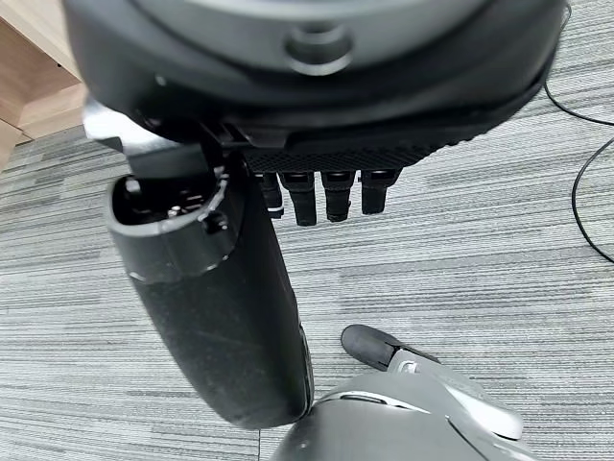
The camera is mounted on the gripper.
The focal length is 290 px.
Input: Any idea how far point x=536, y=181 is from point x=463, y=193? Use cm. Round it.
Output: 14
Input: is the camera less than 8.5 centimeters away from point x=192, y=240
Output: yes
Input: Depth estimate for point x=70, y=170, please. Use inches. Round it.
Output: 44
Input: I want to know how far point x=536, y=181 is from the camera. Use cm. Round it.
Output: 60
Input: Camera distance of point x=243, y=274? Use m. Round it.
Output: 0.07
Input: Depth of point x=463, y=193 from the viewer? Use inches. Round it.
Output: 25
